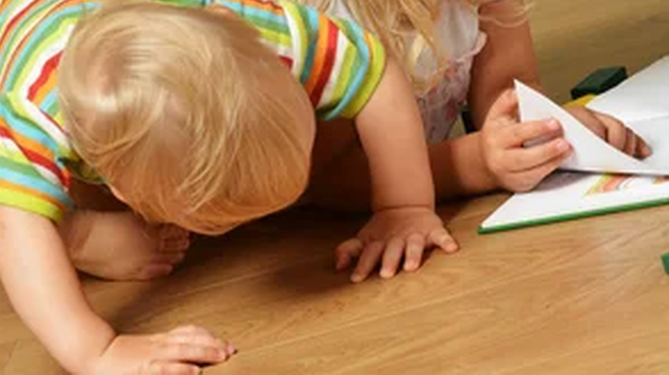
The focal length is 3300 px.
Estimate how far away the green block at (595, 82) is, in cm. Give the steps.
Edge pixels: (570, 93), (627, 69)
Real size ≈ 5.0 cm
Size in pixels = √((627 - 570)² + (93 - 69)²) = 62 px
Depth = focal length × real size / size in pixels = 3300 × 5.0 / 62 = 266.1 cm
